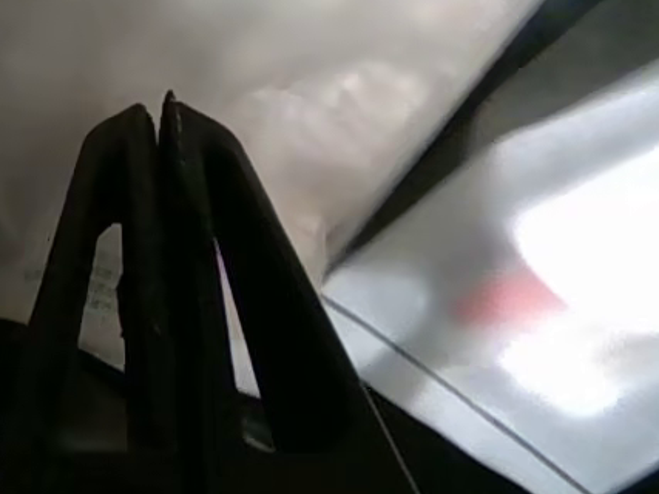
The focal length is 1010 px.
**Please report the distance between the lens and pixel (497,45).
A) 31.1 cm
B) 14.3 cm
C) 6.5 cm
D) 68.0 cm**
B

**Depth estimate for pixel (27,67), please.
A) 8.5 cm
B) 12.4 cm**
B

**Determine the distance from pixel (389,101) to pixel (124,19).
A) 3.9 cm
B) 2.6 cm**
A

